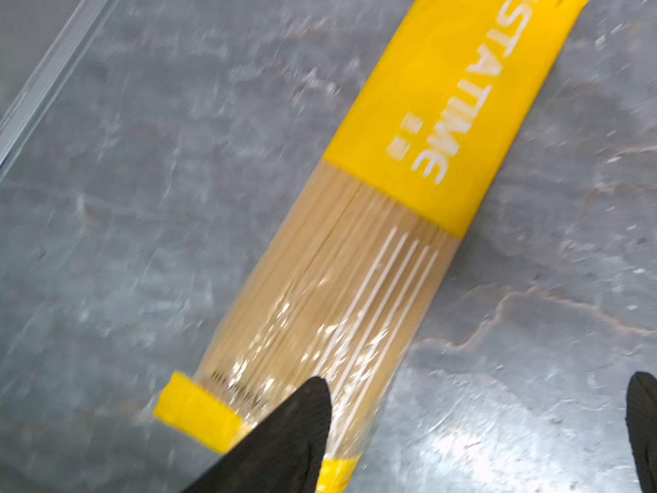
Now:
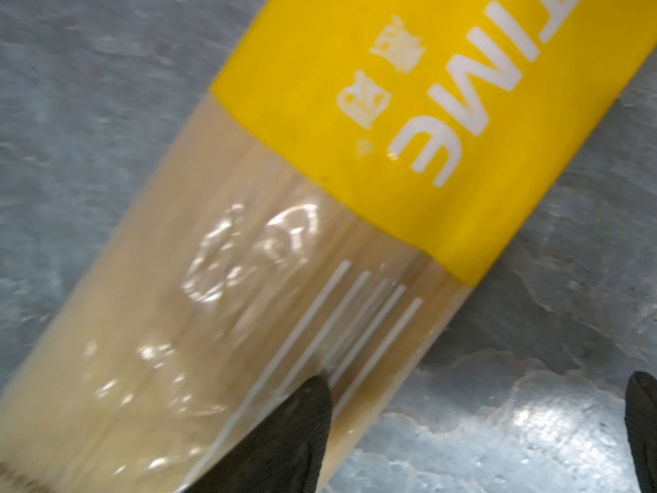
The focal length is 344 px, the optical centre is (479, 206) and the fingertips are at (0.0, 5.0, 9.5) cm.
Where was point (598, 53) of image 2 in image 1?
[504, 113]
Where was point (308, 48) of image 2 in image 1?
[371, 132]
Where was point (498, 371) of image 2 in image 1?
[488, 298]
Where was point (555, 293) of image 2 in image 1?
[512, 244]
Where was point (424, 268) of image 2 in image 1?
[436, 232]
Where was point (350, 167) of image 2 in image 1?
[393, 180]
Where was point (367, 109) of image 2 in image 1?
[400, 152]
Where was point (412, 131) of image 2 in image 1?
[421, 158]
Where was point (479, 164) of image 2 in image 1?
[456, 170]
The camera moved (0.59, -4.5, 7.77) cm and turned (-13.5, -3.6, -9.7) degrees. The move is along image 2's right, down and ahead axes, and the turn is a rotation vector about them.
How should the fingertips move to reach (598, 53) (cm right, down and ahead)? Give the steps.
In image 1: (504, 113)
Lens distortion: small, but non-square pixels can throw off triangulation
Depth by eye ≈ 7.8 cm
Right of the camera ≈ 2.7 cm
Down from the camera ≈ -3.3 cm
Offset = (right, down, depth) − fingertips = (2.7, -3.3, 7.8) − (0.0, 5.0, 9.5) = (2.7, -8.3, -1.7) cm
Would the fingertips close on that exact spot? no
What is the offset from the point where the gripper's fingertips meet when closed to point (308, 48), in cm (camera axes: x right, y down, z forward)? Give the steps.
In image 1: (371, 132)
Lens distortion: small
With the camera's turn undone = (371, 132) rotated by (13.5, 3.6, 9.7) degrees = (408, 26)
Parallax in x = 408 − 308 = 100 px
Pixels from centre = 408 − 479 = -71 px
Depth = (focal length × move right − pixels from centre × move ahead) / parallax = (344 × 0.59 − (-71) × 7.77) / 100 = (202.96 − (-551.67)) / 100 = 754.63 / 100 = 7.5 cm
Right of the camera ≈ -3.8 cm
Down from the camera ≈ -3.2 cm
Offset = (right, down, depth) − fingertips = (-3.8, -3.2, 7.5) − (0.0, 5.0, 9.5) = (-3.8, -8.2, -2.0) cm
Would the fingertips close on that exact spot? no
